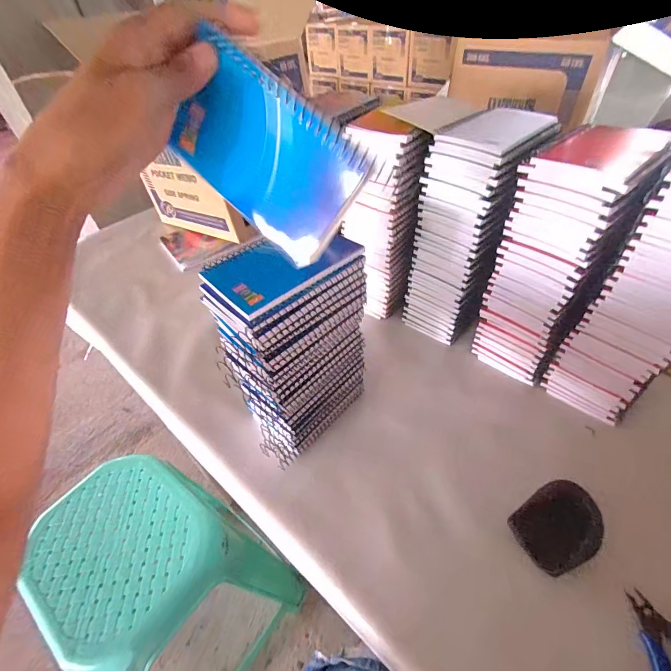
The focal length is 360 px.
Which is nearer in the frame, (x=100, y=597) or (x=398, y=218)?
(x=398, y=218)

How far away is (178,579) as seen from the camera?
0.56m

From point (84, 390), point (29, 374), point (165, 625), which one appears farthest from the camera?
point (84, 390)

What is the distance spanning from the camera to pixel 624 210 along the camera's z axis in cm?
33.3

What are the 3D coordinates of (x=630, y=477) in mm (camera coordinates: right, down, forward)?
(323, 156, 391)

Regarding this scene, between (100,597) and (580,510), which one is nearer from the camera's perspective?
(580,510)

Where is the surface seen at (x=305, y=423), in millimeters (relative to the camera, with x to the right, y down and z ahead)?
(-35, 102, 414)

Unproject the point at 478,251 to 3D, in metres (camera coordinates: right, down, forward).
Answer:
(0.174, -0.102, 0.436)

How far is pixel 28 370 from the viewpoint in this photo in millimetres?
213

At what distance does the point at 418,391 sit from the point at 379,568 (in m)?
0.21

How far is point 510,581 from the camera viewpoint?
0.33 m

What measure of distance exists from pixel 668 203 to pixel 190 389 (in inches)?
21.86

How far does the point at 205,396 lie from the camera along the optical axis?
1.588 feet

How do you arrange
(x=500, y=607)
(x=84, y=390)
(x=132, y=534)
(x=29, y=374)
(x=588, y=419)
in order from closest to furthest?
(x=29, y=374) → (x=500, y=607) → (x=588, y=419) → (x=132, y=534) → (x=84, y=390)

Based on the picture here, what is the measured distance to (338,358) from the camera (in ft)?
1.32

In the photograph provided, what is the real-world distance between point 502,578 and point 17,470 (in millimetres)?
400

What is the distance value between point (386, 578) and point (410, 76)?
7.014ft

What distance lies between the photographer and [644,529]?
0.35 meters

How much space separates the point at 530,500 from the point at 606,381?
0.565 feet

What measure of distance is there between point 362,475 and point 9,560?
30.7 centimetres

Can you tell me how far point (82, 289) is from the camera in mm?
657

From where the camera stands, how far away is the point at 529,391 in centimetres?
48.4
